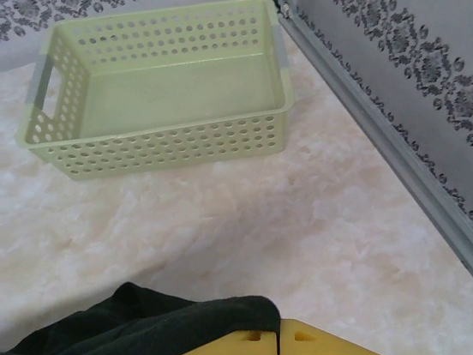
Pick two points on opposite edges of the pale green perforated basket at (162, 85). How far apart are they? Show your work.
Actual size ≈ 28.9 cm
Edges: (27, 106), (288, 73)
Size in pixels = sqrt((288 - 27)^2 + (106 - 73)^2) = 263 px
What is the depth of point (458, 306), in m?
0.329
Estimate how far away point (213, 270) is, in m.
0.358
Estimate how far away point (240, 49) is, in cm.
49.6
